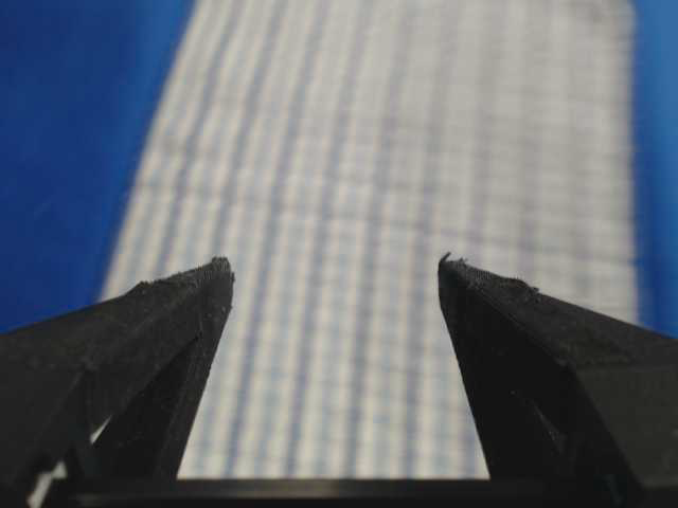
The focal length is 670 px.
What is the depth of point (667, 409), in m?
0.087
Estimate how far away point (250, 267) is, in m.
0.341
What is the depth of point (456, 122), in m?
0.382
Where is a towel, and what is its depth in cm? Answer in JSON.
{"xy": [392, 159], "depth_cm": 37.0}
